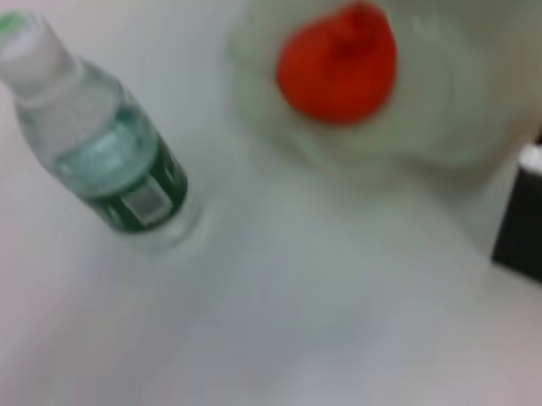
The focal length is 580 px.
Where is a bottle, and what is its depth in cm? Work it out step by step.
Pixel: (88, 133)
Opposite edges: (44, 167), (128, 92)
Apparent span = √((128 - 44)² + (167 - 92)²) = 113 px
Actual span ≈ 5.8 cm
Distance = focal length × actual span / apparent span = 580 × 5.8 / 113 = 29.8 cm
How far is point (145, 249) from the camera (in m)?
0.392
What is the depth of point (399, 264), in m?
0.357
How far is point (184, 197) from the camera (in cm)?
36.7
